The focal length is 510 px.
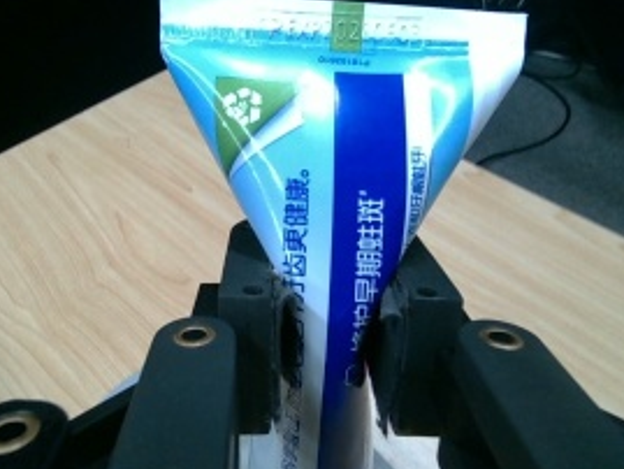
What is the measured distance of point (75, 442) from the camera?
6.1 centimetres

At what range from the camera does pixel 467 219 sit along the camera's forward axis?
0.382 metres

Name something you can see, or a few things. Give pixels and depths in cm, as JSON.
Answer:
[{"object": "toothpaste tube", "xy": [344, 172], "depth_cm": 8.1}]

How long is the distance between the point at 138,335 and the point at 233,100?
26.9 centimetres

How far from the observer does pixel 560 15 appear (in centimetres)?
174.6

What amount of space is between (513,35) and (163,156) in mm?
390

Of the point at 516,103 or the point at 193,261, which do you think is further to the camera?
the point at 516,103

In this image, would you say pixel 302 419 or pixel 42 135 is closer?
pixel 302 419

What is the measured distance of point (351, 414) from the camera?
0.093 meters

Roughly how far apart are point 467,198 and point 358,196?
0.335 metres

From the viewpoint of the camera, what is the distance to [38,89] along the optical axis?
78.5cm

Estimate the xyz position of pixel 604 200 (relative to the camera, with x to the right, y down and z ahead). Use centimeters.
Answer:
(74.0, -8.5, 133.0)

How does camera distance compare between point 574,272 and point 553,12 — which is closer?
point 574,272

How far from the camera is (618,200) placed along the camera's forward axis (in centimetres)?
132.9

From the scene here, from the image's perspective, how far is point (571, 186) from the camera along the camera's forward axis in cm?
136.1

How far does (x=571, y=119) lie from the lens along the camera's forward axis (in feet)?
5.122

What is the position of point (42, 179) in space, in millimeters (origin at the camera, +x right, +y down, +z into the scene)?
(-231, -47, 416)

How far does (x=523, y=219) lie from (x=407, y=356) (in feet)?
1.097
